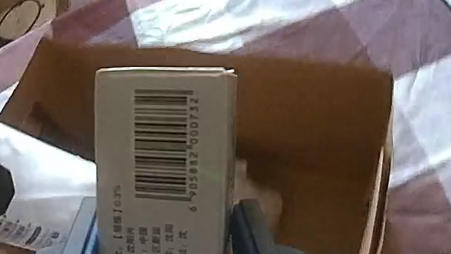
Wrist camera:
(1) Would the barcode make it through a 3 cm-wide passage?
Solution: Yes
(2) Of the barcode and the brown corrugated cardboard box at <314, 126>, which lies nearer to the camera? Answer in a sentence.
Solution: That would be the barcode.
